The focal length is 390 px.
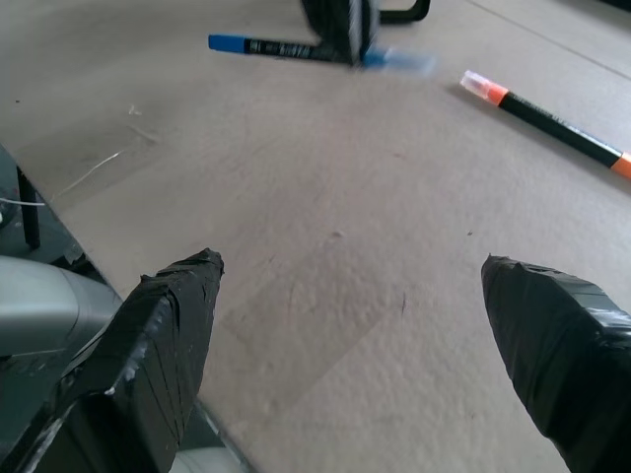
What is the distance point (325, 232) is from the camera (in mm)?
199

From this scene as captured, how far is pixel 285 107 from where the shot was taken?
25.0cm

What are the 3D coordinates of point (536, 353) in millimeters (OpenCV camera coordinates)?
(45, 23, 75)

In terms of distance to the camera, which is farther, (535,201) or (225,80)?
(225,80)

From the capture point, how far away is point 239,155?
0.224 metres

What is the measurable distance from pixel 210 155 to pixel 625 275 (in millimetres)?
232

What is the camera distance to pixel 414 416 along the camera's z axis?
0.152 meters

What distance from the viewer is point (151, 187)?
206mm

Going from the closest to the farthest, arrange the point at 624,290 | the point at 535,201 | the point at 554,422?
the point at 554,422, the point at 624,290, the point at 535,201

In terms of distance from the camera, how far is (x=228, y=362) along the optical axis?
159 mm

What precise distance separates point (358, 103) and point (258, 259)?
13.6cm

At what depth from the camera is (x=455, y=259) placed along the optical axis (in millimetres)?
195

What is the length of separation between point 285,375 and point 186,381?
8.7cm

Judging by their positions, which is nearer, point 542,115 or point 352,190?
point 352,190

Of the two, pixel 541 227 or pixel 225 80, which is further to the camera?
pixel 225 80

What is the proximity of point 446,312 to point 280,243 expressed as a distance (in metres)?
0.085

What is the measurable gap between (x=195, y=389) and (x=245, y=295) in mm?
94

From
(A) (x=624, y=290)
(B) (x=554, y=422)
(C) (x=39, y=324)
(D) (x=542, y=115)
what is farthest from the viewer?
(C) (x=39, y=324)

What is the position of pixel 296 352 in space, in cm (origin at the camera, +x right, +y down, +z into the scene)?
(-0.6, 4.9, 16.3)

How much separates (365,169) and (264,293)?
9.6 cm

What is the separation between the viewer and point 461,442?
14.7 cm

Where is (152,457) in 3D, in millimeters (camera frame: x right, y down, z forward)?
(-25, 35, 61)

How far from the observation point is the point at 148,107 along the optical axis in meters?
0.240
